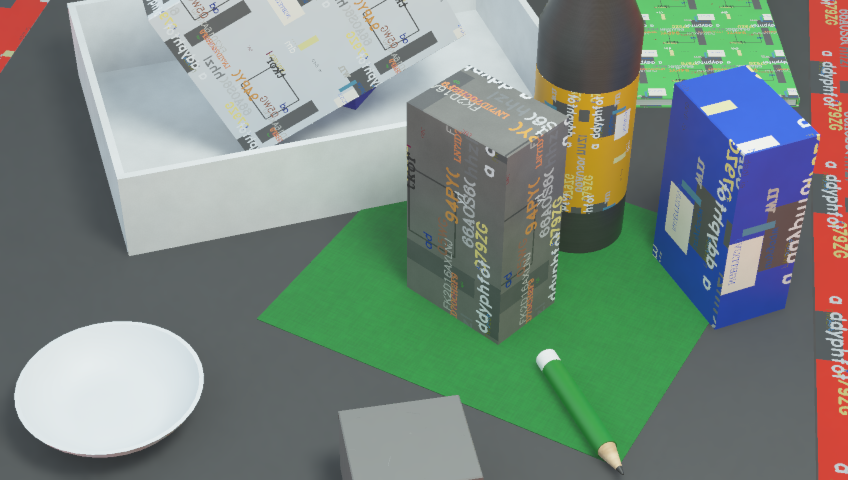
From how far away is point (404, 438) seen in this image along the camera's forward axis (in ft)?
3.29

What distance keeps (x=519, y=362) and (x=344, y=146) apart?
0.22 m

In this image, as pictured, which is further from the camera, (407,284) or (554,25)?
(407,284)

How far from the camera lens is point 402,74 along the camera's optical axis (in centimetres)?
141.2

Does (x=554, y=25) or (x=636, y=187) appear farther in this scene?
(x=636, y=187)

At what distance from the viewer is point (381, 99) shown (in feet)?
4.54

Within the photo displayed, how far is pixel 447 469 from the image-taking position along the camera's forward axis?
983 millimetres

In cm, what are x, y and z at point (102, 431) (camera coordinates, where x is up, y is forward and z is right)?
(-13.0, 107.7, -21.9)

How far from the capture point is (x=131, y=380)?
111.5 centimetres

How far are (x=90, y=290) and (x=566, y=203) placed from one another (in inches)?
14.40

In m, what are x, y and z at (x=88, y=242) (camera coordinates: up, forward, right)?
(-0.002, 1.236, -0.262)

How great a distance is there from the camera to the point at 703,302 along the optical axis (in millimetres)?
1168

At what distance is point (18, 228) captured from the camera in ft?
4.10

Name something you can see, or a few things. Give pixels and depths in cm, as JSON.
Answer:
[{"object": "bowl", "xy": [109, 388], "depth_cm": 110.9}]

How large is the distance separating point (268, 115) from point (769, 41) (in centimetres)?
47.8

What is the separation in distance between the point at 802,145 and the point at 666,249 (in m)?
0.16

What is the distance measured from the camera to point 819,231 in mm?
2247

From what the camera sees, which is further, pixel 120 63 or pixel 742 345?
pixel 120 63
